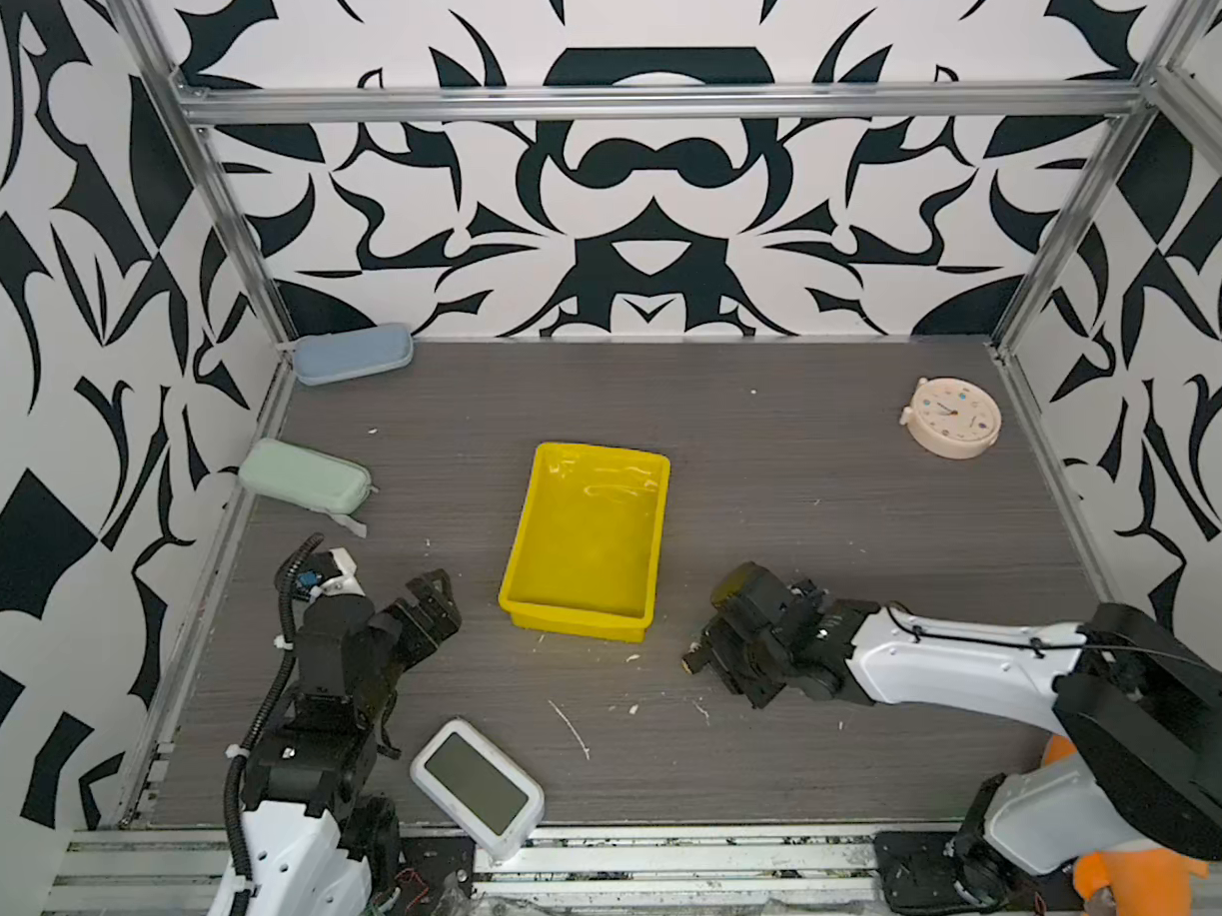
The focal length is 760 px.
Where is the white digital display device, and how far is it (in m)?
(501, 809), 0.757 m
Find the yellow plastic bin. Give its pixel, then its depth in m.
(586, 554), 0.973 m
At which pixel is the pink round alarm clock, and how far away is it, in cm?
(949, 419), 110.0 cm
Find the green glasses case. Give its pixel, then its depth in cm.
(282, 469), 104.1 cm
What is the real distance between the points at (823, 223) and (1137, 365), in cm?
45.1
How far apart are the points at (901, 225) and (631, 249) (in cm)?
40.1
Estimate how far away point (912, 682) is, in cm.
58.6
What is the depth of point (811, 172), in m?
1.059
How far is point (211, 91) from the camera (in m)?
0.948
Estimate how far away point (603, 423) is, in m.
1.158
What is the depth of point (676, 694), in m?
0.876
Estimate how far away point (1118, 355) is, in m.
1.012
